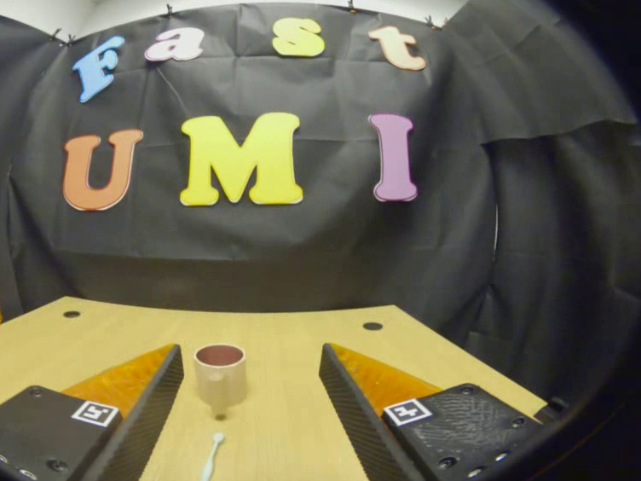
Operator: How far are the surface at (x=74, y=307) and the surface at (x=131, y=312) from each other? In inches, please. Number only.
Robot: 7.7
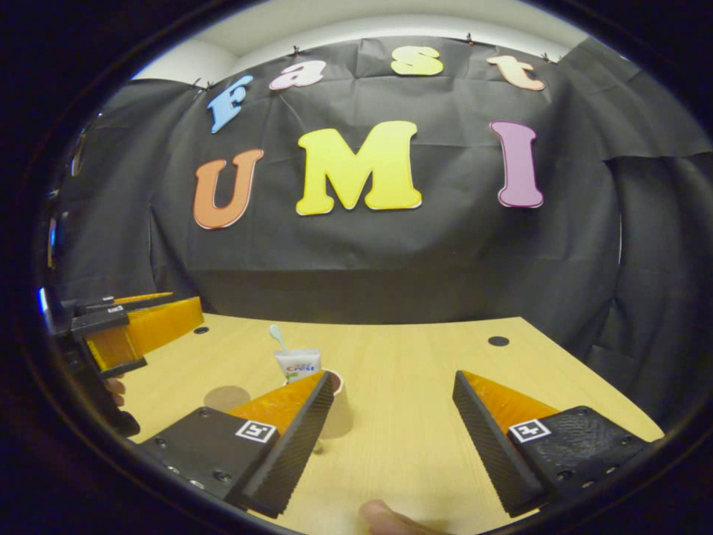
Operator: How far are the surface at (x=544, y=337) and the surface at (x=523, y=420) from each other? In inches, please. Number only.
Robot: 20.8
